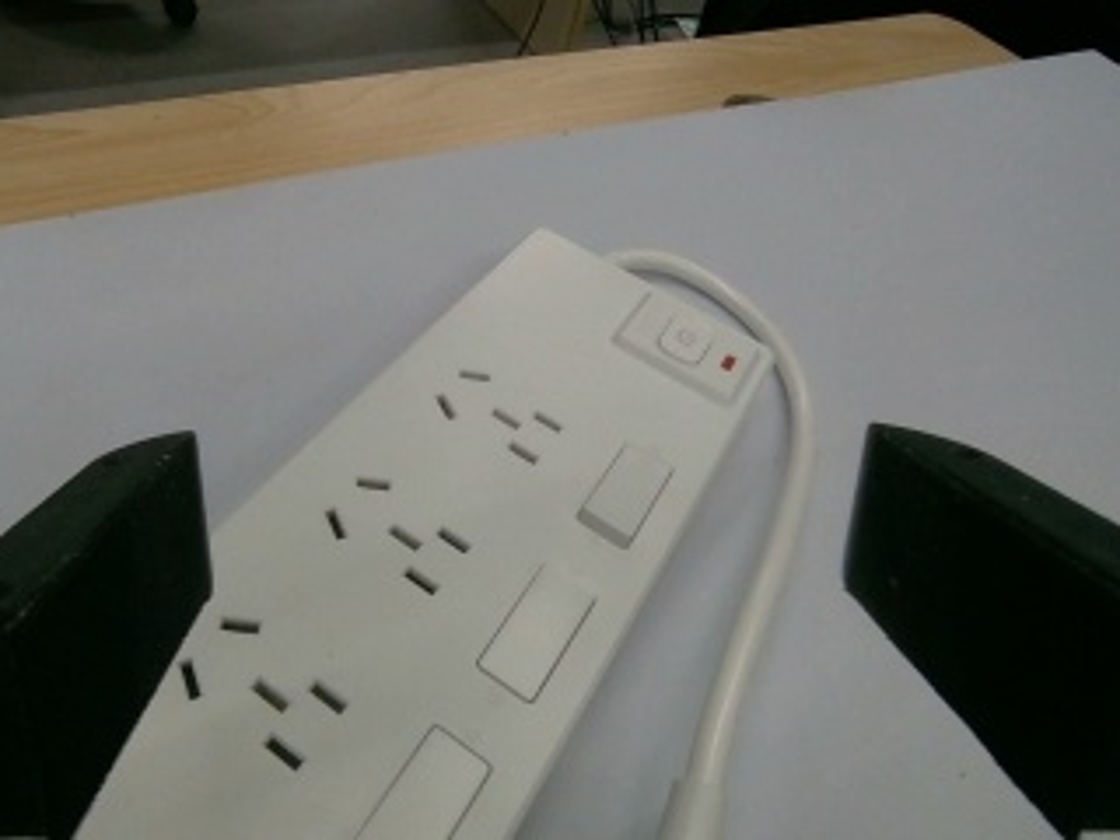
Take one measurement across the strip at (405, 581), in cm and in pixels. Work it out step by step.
Physical size ≈ 8.5 cm
Edge pixels: (254, 498), (594, 686)
Apparent size = √((594 − 254)² + (686 − 498)²) = 389 px
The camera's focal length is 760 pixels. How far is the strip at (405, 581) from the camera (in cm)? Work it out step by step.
Depth = focal length × physical size ÷ apparent size = 760 × 8.5 ÷ 389 = 16.6 cm
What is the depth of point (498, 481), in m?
0.19
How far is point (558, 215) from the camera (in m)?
0.29
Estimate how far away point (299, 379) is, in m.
0.23
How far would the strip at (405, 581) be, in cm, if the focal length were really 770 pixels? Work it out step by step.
Depth = focal length × physical size ÷ apparent size = 770 × 8.5 ÷ 389 = 16.8 cm
